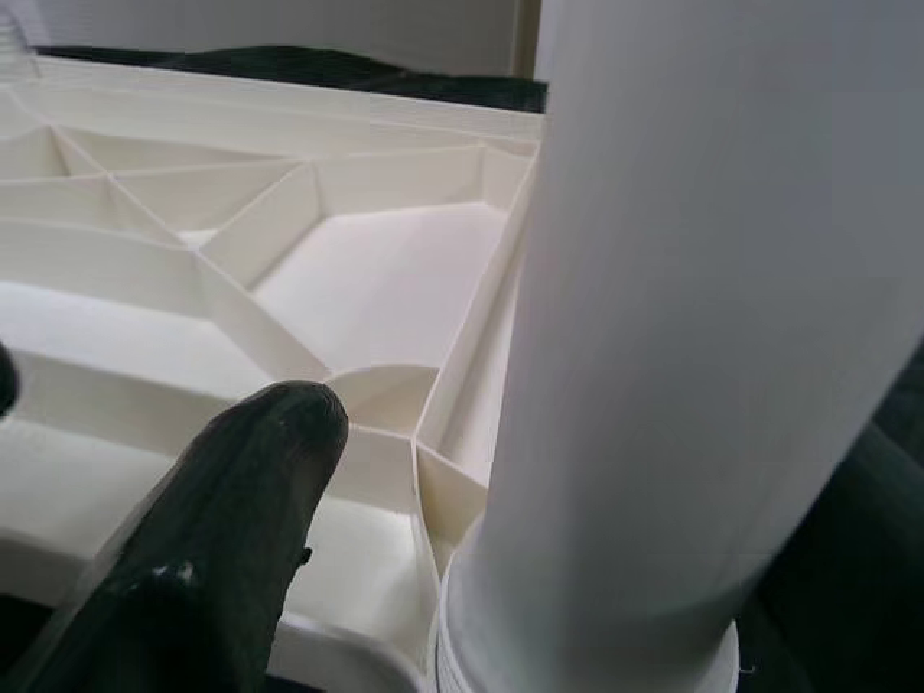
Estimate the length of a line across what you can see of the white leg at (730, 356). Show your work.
Physical span ≈ 3.7 cm
Edges: (516, 313), (888, 389)
Apparent span = √((888 - 516)² + (389 - 313)²) = 380 px
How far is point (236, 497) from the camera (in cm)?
6.4
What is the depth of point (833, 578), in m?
0.061
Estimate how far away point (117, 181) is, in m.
0.280
